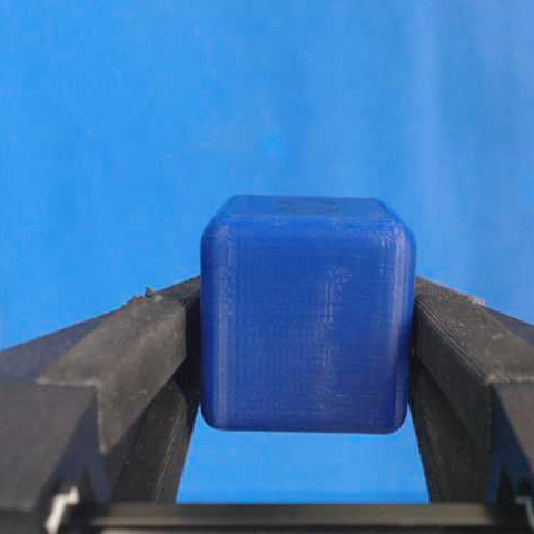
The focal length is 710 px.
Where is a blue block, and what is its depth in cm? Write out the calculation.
Position in the image: (308, 275)
Edge pixels: (202, 311), (412, 316)
Size in pixels = √((412 − 202)² + (316 − 311)²) = 210 px
Real size ≈ 3.8 cm
Distance from the camera = focal length × real size ÷ size in pixels = 710 × 3.8 ÷ 210 = 12.8 cm
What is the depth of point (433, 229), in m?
0.37
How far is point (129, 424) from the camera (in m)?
0.10
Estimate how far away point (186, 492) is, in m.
0.39
